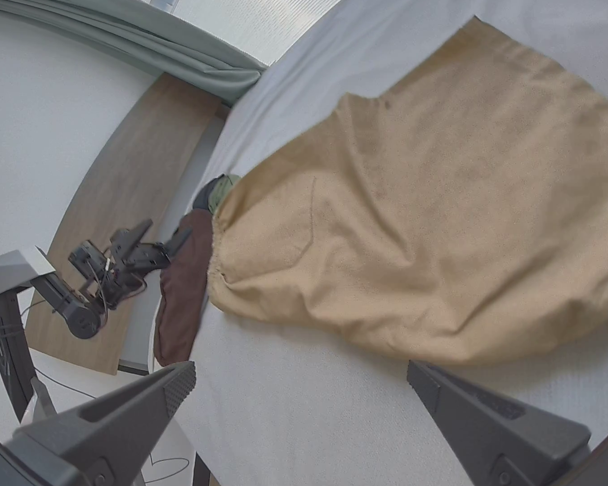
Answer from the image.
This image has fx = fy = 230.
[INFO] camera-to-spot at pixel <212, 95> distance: 1192 millimetres
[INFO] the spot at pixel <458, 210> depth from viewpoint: 139 millimetres
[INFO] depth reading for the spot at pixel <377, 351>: 139 millimetres
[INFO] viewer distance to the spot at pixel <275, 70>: 823 millimetres
